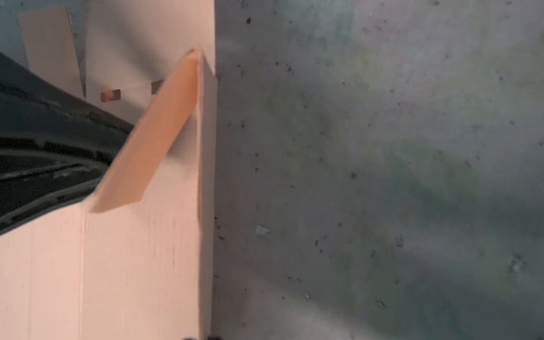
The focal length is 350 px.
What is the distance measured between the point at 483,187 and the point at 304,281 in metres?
0.075

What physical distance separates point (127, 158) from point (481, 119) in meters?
0.129

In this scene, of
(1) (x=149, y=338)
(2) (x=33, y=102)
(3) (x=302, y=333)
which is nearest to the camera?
(2) (x=33, y=102)

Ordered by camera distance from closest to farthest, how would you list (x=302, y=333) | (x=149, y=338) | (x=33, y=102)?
1. (x=33, y=102)
2. (x=149, y=338)
3. (x=302, y=333)

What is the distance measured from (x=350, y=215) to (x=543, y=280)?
0.064 metres

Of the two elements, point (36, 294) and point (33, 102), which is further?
point (36, 294)

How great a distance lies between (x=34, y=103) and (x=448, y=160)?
14.4 centimetres

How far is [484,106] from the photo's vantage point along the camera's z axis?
15.0cm

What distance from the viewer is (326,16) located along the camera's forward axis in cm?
16.0

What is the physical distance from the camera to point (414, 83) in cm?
15.4

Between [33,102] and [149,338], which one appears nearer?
[33,102]

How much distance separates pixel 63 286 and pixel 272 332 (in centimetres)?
10.6

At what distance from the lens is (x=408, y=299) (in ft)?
0.503

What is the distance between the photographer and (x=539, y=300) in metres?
0.146

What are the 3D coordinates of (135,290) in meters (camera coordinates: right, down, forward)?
(-0.057, 0.047, 0.142)

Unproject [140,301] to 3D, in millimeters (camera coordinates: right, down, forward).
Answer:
(-55, 51, 140)

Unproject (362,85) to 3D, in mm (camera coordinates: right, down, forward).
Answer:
(35, -33, 157)

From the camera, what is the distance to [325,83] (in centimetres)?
16.0

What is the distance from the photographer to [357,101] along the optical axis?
0.157m

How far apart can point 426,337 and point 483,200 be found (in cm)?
5.2

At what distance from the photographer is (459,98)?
151mm

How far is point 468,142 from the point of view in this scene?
15.0cm
